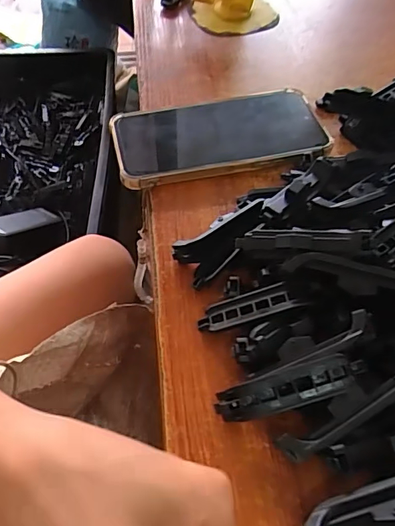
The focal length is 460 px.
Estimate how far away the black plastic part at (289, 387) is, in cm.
23.9
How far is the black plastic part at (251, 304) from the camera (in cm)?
27.5
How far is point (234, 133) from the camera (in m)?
0.38
